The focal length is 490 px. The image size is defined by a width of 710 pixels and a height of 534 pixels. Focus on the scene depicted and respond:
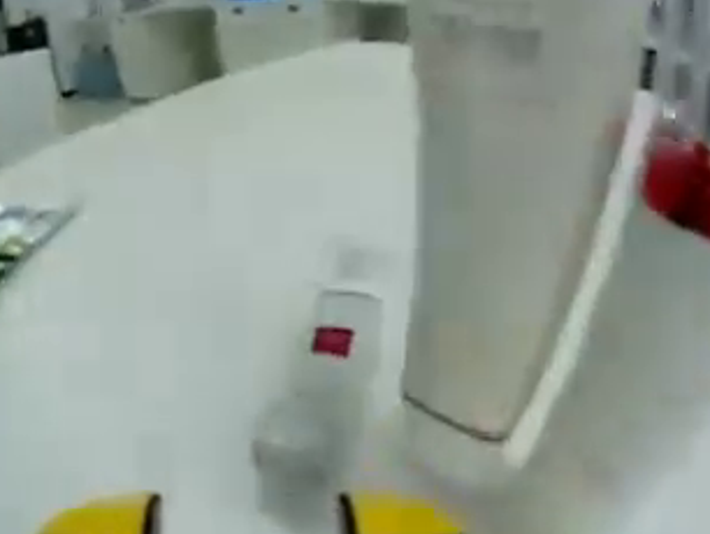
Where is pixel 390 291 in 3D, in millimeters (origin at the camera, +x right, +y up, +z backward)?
(19, -13, -257)

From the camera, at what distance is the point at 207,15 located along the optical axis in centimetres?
333.7

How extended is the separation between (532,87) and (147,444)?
0.585 feet

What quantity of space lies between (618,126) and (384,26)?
3108 mm

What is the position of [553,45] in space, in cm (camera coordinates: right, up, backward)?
(4.1, 4.2, -8.3)

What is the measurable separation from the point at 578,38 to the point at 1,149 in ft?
6.712

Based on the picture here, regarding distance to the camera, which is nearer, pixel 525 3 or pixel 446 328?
pixel 525 3

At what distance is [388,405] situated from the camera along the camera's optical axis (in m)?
0.194

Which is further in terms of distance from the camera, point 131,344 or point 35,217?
point 35,217

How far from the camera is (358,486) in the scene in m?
0.162

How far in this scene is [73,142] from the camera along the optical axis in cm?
48.4

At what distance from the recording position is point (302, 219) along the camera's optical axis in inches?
12.64

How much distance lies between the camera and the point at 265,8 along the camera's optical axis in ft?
8.010

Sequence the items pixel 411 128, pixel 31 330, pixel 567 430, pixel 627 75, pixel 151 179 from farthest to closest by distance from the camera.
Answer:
1. pixel 411 128
2. pixel 151 179
3. pixel 31 330
4. pixel 567 430
5. pixel 627 75

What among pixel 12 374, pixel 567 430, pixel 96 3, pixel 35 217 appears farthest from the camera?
pixel 96 3

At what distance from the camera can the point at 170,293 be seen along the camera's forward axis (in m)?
0.253

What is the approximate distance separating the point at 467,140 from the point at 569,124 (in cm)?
2.3

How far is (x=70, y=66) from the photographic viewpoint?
360.0cm

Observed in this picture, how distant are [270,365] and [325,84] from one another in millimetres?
512

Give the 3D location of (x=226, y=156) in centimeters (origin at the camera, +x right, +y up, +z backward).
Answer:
(-11.3, 10.0, -41.7)

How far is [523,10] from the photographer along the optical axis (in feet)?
0.270

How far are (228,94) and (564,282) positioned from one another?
1.952 ft

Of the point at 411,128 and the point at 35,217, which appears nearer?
the point at 35,217
